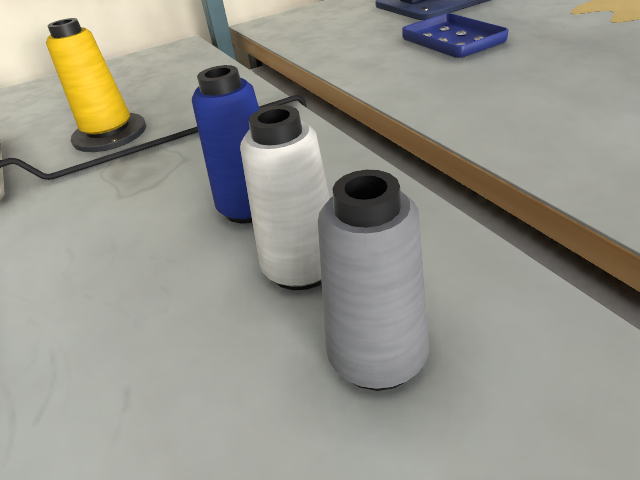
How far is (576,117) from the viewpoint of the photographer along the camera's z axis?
0.500m

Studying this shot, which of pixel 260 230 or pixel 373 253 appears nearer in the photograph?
pixel 373 253

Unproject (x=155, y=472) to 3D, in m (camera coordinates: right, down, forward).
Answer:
(-0.088, 0.124, 0.261)

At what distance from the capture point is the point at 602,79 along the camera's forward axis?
1.839 ft

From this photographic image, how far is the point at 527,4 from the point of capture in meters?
0.808

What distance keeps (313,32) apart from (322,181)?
602 mm

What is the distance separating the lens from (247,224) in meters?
0.424

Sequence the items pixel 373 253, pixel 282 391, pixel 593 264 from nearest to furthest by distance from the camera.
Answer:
1. pixel 373 253
2. pixel 282 391
3. pixel 593 264

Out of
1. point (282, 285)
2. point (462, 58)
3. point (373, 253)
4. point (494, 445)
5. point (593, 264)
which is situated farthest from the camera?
point (462, 58)

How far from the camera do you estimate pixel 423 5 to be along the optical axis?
32.77 inches

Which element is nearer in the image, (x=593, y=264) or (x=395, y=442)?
(x=395, y=442)

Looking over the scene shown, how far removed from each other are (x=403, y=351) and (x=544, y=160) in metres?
0.280

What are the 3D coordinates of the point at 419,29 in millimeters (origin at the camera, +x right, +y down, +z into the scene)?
(153, -324, 752)

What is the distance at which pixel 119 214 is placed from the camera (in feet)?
1.512

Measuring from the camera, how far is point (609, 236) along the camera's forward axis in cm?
36.0

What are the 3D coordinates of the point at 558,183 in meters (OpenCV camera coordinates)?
(0.203, -0.048, 0.417)

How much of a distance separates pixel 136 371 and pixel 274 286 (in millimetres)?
108

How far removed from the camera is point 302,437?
26.6cm

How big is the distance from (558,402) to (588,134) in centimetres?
31.0

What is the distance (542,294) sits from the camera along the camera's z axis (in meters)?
0.324

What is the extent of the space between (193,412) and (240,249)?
0.146 m

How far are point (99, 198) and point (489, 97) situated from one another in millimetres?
437

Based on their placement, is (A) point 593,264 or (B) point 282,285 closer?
(B) point 282,285
